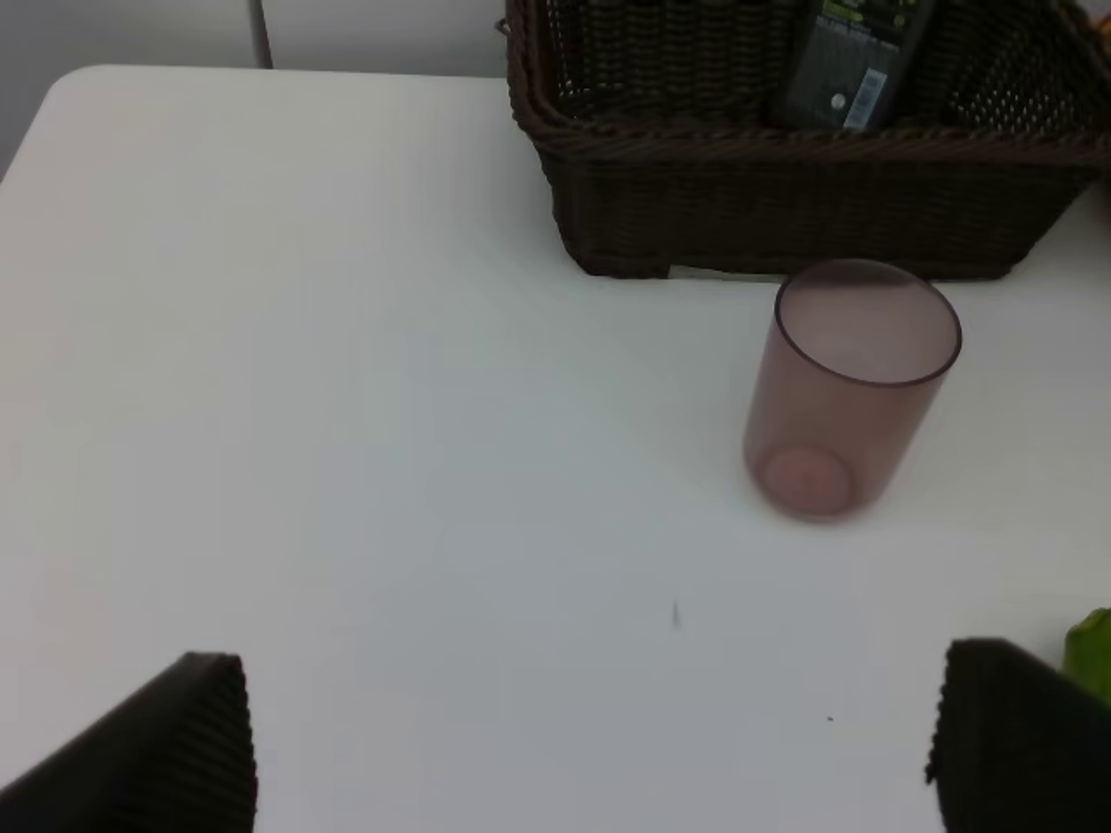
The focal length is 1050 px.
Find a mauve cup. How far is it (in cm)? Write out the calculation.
Position in the image: (861, 347)
Endpoints: (770, 501), (897, 269)
Size in the image = √((897 - 770)² + (501 - 269)²) = 264 px
Physical size ≈ 10.6 cm
Distance = focal length · physical size / size in the image = 1050 · 10.6 / 264 = 42.2 cm
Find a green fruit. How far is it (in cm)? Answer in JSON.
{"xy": [1082, 642], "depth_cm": 38.9}
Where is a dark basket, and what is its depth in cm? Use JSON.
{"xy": [643, 96], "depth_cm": 63.2}
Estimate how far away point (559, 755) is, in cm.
37.4
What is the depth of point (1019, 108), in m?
0.57
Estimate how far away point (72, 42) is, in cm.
67.0
